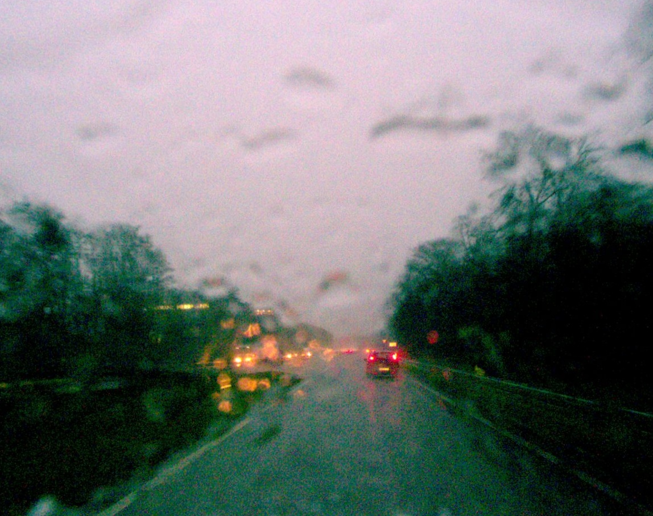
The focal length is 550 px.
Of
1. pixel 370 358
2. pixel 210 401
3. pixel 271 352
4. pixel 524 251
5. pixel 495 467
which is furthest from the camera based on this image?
pixel 271 352

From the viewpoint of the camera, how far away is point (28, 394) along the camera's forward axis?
42.4ft

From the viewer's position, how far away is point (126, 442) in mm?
8989

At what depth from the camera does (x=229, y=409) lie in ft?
46.2

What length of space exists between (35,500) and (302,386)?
1776 centimetres

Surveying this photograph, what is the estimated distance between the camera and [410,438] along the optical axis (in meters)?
8.72

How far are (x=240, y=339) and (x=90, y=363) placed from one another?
4.60 meters

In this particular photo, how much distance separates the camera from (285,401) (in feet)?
53.0

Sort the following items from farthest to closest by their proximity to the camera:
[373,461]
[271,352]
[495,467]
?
[271,352]
[373,461]
[495,467]

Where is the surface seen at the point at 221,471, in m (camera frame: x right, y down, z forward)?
(-1.33, 2.67, 6.79)

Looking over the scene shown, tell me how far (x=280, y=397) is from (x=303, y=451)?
30.7ft

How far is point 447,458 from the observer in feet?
23.3

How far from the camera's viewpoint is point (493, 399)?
14192mm

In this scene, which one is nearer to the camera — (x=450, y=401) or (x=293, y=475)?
(x=293, y=475)

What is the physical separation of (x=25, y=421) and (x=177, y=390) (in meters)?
8.53

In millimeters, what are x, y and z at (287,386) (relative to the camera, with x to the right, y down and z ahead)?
(-1612, 5361, 22966)

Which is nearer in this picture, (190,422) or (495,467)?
(495,467)

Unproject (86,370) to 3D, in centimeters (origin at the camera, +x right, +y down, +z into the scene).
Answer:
(-678, 316, 1577)

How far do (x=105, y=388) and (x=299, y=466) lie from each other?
37.2ft

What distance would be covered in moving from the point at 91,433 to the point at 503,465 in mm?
7766

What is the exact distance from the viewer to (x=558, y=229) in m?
28.4

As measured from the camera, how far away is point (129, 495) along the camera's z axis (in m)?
5.65

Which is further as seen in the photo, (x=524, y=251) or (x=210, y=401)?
(x=524, y=251)
